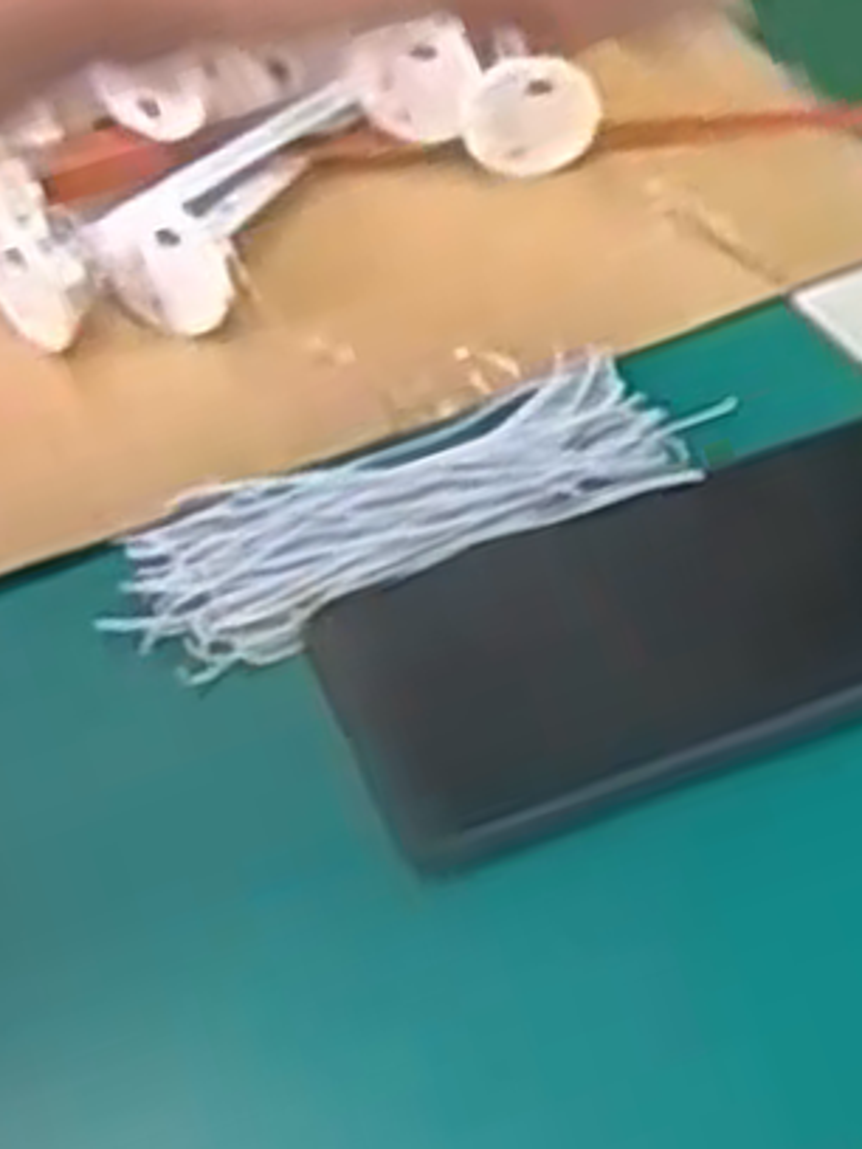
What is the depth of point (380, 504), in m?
0.514
